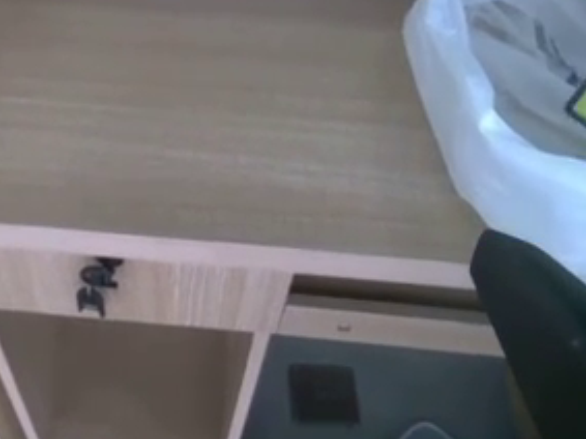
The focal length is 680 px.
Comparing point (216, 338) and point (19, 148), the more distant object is point (216, 338).
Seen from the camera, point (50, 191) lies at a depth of 49.1 centimeters.
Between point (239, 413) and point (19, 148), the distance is 42.4 centimeters.
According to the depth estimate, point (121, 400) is 98.8 centimeters from the camera.
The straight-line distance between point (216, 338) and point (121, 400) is 18.4 centimeters.
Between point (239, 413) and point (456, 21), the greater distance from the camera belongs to point (239, 413).
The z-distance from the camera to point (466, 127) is 47.3 centimeters.
